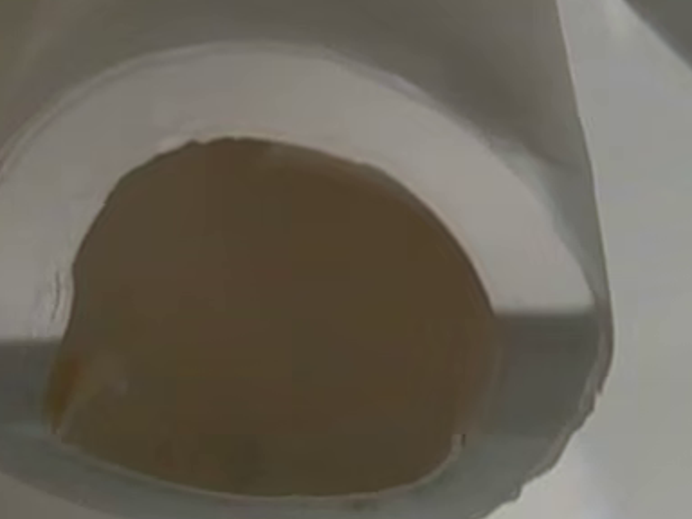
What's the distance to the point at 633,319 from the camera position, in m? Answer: Approximately 0.237 m.
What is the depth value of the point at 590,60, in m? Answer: The point at 590,60 sits about 0.195 m away.
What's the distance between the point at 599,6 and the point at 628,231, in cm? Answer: Looks like 5.0 cm.
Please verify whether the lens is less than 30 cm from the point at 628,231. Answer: Yes
